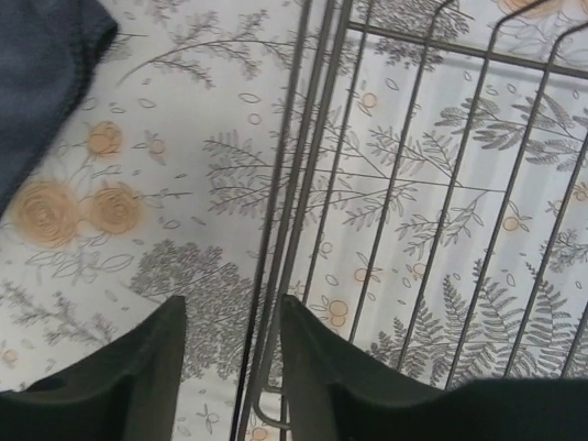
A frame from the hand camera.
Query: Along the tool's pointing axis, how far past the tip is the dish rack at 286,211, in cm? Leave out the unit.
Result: 9.2
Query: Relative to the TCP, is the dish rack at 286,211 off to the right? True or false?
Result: true
